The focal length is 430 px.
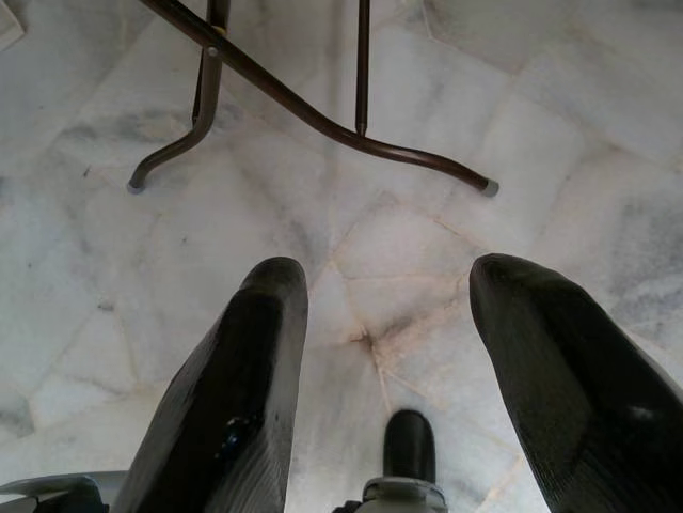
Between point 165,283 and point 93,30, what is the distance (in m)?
0.607

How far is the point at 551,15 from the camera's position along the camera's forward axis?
78.8 cm

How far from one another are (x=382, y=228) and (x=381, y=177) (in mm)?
89

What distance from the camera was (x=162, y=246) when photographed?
2.553ft

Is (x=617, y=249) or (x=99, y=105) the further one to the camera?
(x=99, y=105)

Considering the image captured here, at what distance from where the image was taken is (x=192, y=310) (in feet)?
2.408

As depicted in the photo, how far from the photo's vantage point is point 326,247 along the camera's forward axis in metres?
0.717

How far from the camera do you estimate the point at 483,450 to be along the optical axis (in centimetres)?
60.2

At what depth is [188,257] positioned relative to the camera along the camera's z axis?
30.00 inches

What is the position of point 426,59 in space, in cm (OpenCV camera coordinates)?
(15.5, -35.0, 78.1)

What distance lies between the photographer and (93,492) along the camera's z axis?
0.340 metres

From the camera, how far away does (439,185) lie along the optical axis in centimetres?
70.9

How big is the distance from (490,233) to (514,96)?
0.250 metres

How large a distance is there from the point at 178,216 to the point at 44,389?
375 millimetres

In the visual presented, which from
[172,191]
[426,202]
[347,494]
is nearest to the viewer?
[347,494]

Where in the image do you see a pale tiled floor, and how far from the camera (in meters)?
(448,119), 0.738 meters

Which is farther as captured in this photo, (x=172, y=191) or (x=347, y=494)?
(x=172, y=191)

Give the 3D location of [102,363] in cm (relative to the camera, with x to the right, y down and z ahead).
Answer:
(-40.7, 19.0, 74.1)
